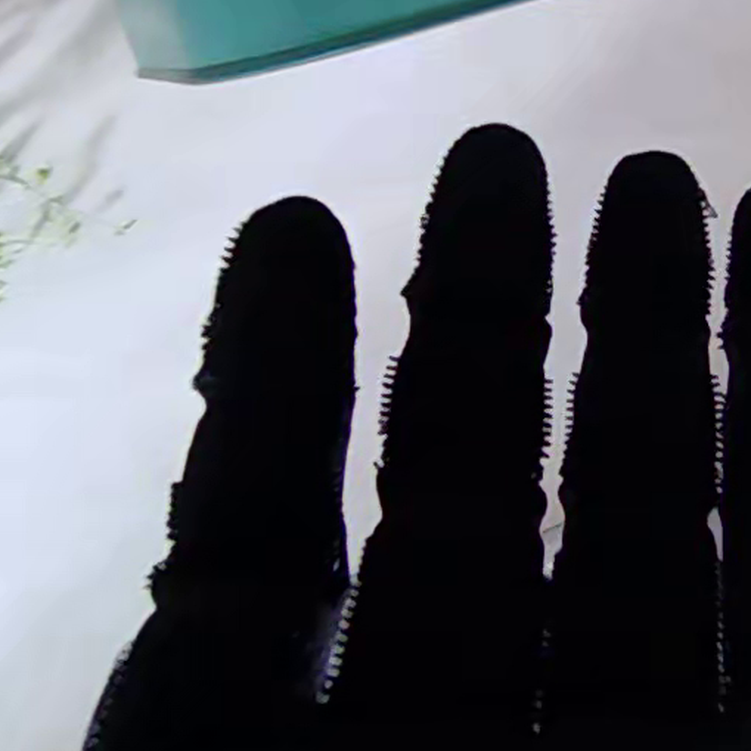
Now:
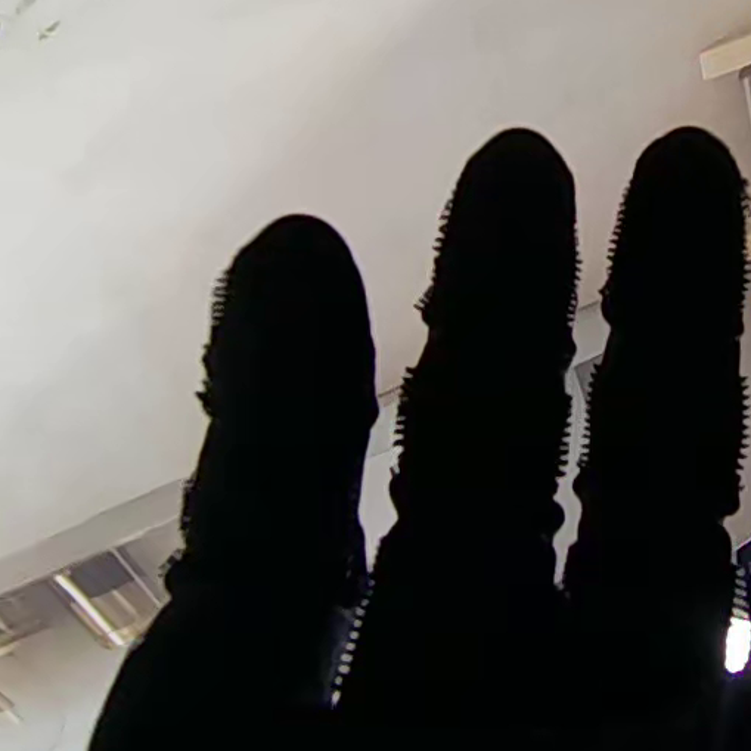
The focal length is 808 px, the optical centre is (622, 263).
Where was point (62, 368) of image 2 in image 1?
[94, 568]
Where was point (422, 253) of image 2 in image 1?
hidden
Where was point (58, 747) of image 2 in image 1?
out of view
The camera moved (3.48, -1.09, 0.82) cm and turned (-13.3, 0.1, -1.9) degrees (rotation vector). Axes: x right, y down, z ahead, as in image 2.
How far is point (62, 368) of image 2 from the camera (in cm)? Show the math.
In image 1: (94, 568)
Lens distortion: small
Corrected for the turn = (94, 568) rotated by (13.3, -0.1, 1.9) degrees = (115, 352)
Disparity in x = 115 - 62 = 53 px
Pixels from centre = 115 - 622 = -507 px
Depth = (focal length · move right - pixels from centre · move ahead) / disparity = (808 · 3.48 - (-507) · 0.82) / 53 = (2811.84 - (-415.74)) / 53 = 3227.58 / 53 = 60.9 cm
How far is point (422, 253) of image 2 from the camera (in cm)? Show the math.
In image 1: hidden, so can't triangulate
Depth by eye ≈ 69.5 cm
